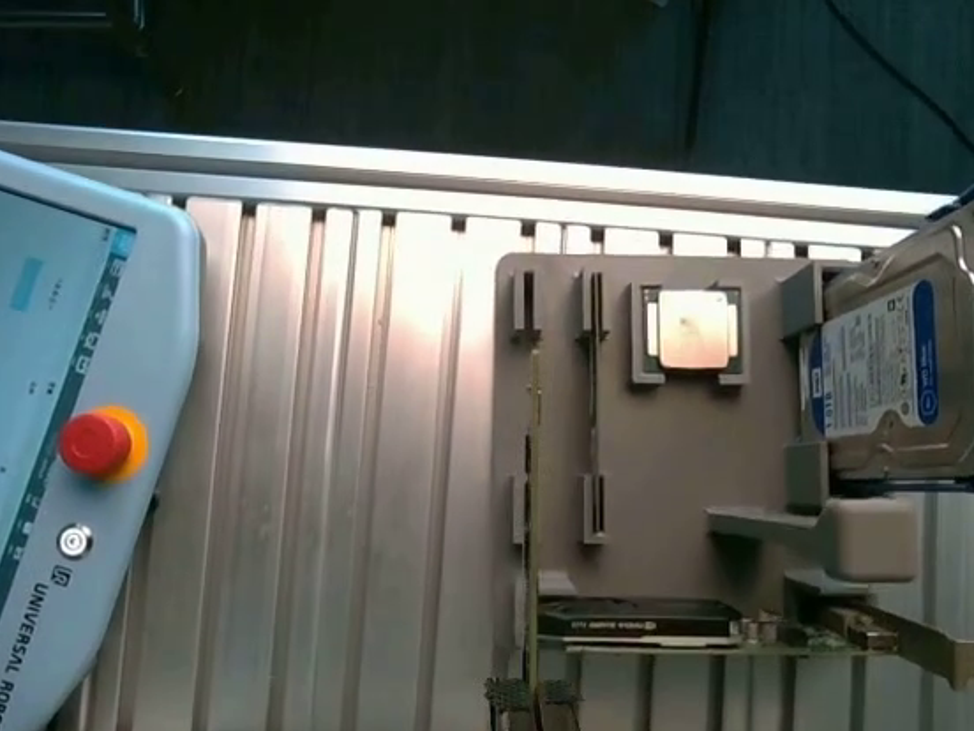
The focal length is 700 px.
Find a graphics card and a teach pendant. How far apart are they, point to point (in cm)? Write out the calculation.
Graphics card: pixel (643, 618), depth ≈ 30.3 cm
Teach pendant: pixel (43, 442), depth ≈ 34.4 cm
Gap across the image ≈ 30.1 cm
Depth gap = 34.4 − 30.3 = 4.1 cm
Total distance = √(gap across the image² + depth gap²) = √(30.1² + 4.1²) = 30.4 cm
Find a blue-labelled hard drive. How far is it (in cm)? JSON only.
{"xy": [907, 354], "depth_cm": 28.7}
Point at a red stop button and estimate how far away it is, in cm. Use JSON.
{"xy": [97, 442], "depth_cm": 32.0}
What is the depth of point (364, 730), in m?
0.368
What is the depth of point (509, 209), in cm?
39.9
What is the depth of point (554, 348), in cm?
38.5
